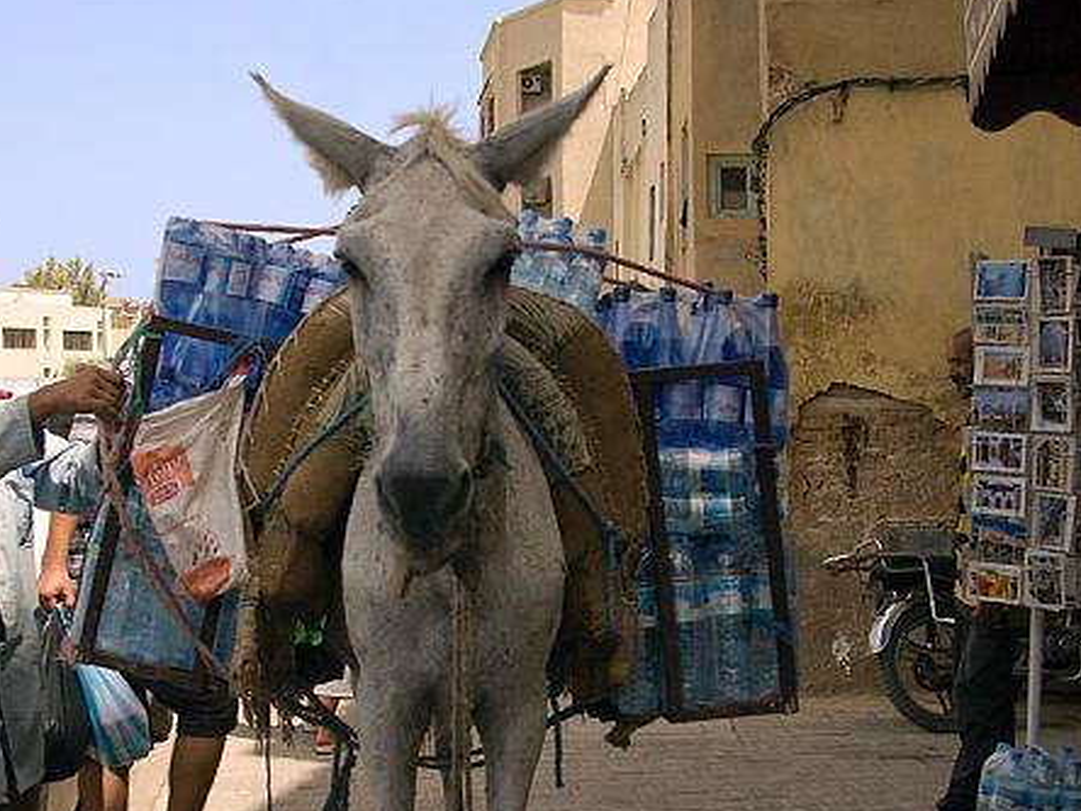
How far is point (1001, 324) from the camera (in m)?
6.24
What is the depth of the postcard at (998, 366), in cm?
627.0
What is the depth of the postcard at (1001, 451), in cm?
629.7
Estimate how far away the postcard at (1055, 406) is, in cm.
603.1
